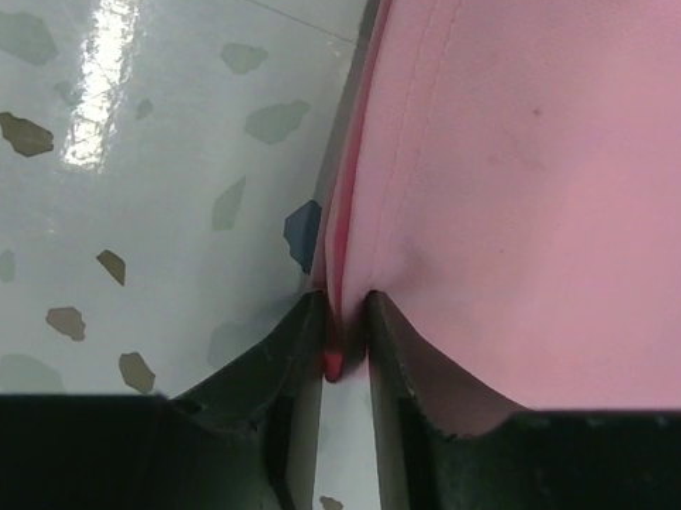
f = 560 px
**Question:** Out of point (64, 270) and point (615, 359), which is closer in?
**Answer:** point (64, 270)

**Question:** How far does point (642, 307) lie from the point of view of this shot? (in inches)
**Answer:** approx. 6.2 in

**Question:** I want to know how far point (271, 219) is from point (642, 307). (in inches)
**Answer:** approx. 4.3 in

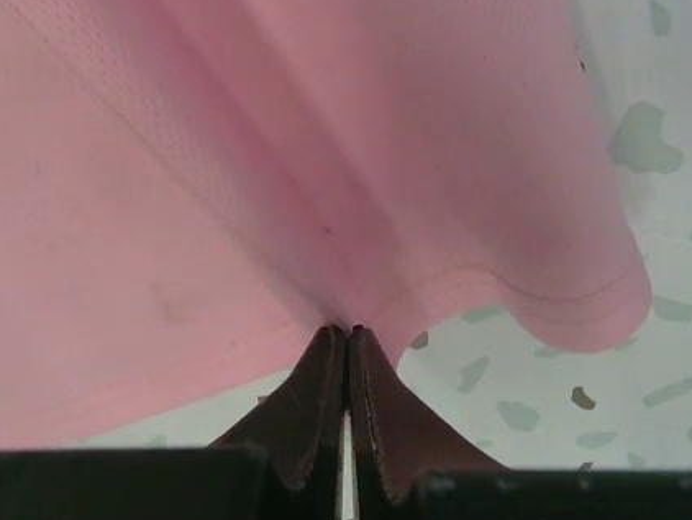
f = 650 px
**Question:** Out of point (31, 74) and point (691, 261), which is closer in?
**Answer:** point (31, 74)

**Question:** How far does point (141, 217) lie from the point of view of this shot? (in inches)
**Answer:** approx. 6.5 in

**Question:** I want to know how far point (31, 74) is from point (312, 179). (in inches)
**Answer:** approx. 2.6 in

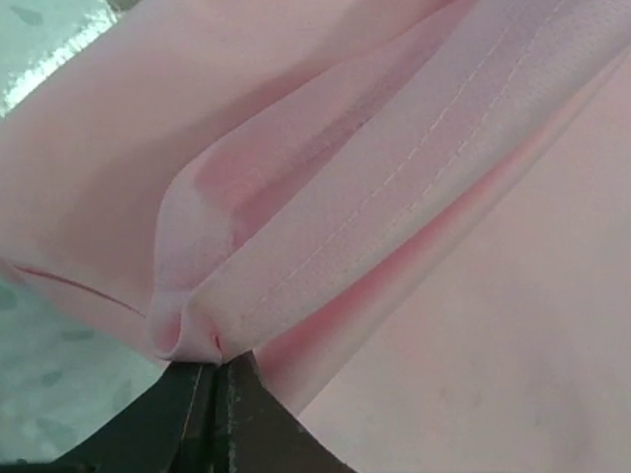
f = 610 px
**Question:** Out of point (249, 405) and point (375, 100), which is closer in?
**Answer:** point (249, 405)

**Question:** How far does point (88, 267) lie from the point of view of this shot? (in inches)
**Answer:** approx. 7.1 in

**Question:** I want to know how far point (102, 366) is from point (189, 114). (in inches)
**Answer:** approx. 3.5 in

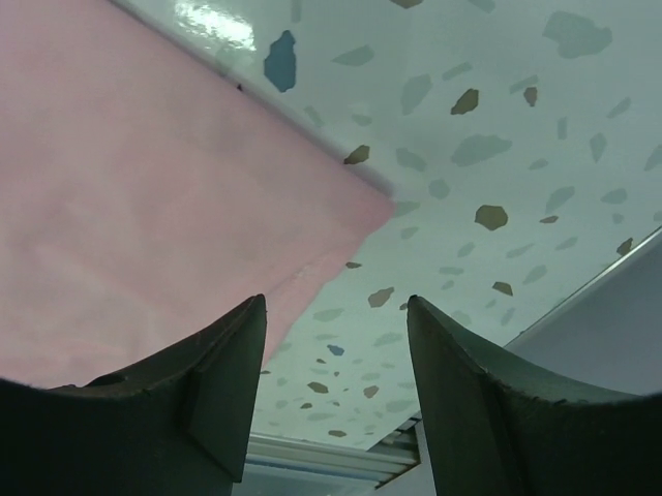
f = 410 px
**Question:** Out of point (91, 122) and point (204, 259), which is closer in?
**Answer:** point (91, 122)

**Question:** How far does point (517, 121) lie from the point of view of this shot? (in inches)
**Answer:** approx. 6.7 in

**Question:** I want to know how far point (74, 229) is from point (534, 109). (in inches)
**Answer:** approx. 8.8 in

